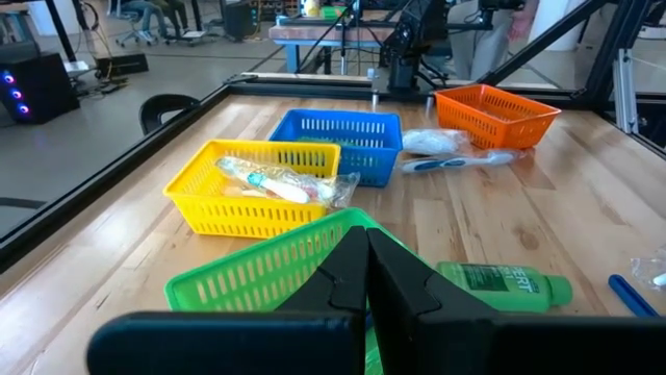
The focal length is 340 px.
### How far does the wrapped toothbrush near <276, 184> lie from the point of view of this shot, in cm? Just the number.
29.7

### what is distance of the green basket near <260, 273> to the camera
Report lengths in cm. Just the number.
24.6

### Looking at this photo, would you say pixel <33, 17> is nearer to the camera than pixel <22, 225>? Return a boolean.
false

### From the camera's point of view, is pixel <183, 257> or pixel <193, 73> farther away?
pixel <193, 73>

### Is pixel <496, 286> at a shallower depth than pixel <228, 213>? Return a boolean.
true

### Is pixel <394, 139> nearer than 30 cm to the camera or not? Return a boolean.
false

